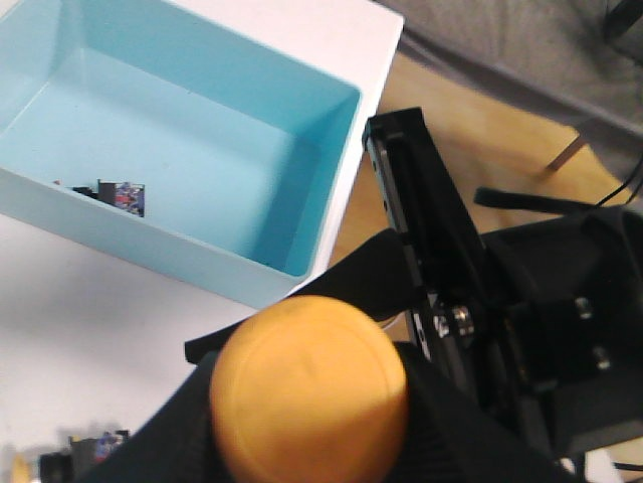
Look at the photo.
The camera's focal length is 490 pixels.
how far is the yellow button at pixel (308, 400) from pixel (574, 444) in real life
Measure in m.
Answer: 0.092
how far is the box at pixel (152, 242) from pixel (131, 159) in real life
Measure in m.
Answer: 0.132
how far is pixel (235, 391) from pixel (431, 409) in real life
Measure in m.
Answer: 0.034
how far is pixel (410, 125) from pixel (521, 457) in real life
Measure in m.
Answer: 0.132
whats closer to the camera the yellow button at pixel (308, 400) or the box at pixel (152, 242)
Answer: yellow button
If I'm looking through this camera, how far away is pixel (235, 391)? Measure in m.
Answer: 0.089
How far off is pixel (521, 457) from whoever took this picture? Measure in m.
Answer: 0.067
